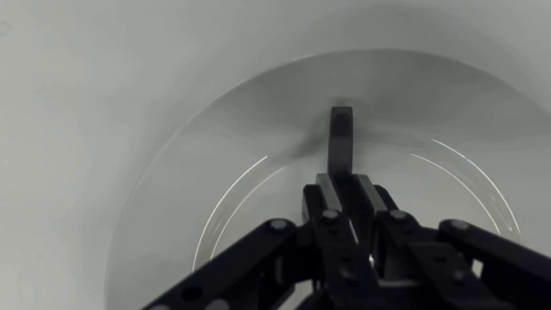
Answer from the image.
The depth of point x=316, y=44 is 7.5 in.
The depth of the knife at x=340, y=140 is 6.7 in.
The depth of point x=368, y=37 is 7.5 in.
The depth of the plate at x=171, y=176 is 6.8 in.
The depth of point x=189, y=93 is 7.5 in.
